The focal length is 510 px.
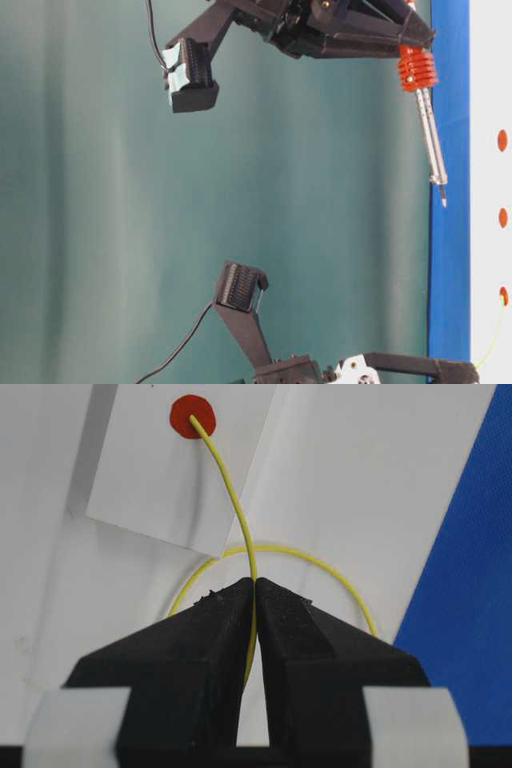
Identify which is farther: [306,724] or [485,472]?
[485,472]

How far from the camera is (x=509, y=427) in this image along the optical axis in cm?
22.0

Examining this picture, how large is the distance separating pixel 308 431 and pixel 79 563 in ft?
0.367

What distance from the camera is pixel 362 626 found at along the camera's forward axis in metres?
0.235

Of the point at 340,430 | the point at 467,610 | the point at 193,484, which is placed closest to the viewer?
the point at 193,484

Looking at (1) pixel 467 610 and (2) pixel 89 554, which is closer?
(2) pixel 89 554

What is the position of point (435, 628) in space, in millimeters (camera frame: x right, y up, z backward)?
(89, -27, -240)

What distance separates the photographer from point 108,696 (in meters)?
0.068

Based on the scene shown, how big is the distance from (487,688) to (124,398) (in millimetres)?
214

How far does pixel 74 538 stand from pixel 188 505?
0.180ft

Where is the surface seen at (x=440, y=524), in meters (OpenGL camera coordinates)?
(0.086, 0.022, -0.226)

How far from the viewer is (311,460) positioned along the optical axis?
0.705ft

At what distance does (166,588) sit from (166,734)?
16.3 cm

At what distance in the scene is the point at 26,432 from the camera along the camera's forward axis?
0.665ft

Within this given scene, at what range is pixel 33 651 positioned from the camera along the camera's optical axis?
0.226 meters

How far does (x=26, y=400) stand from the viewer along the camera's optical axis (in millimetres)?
200

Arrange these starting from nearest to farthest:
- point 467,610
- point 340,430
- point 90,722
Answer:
point 90,722
point 340,430
point 467,610

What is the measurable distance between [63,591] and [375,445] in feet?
0.483

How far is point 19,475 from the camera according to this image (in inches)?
8.13

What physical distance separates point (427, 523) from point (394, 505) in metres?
0.018

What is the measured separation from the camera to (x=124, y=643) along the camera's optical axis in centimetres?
8.5

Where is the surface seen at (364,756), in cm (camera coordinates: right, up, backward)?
(1.4, -2.2, -6.2)

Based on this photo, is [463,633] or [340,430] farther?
[463,633]
